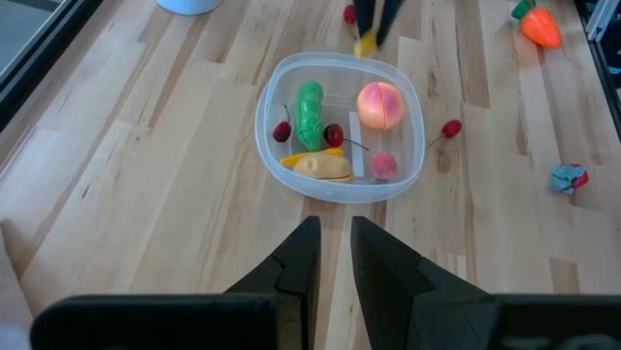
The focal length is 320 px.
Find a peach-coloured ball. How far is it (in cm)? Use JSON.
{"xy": [380, 100], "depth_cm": 33.7}
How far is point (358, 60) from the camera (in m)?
0.36
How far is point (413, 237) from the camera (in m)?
0.32
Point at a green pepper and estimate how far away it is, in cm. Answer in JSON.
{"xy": [309, 127], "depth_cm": 32.7}
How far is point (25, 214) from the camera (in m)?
0.28
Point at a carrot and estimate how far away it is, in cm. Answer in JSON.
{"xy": [538, 23], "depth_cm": 47.8}
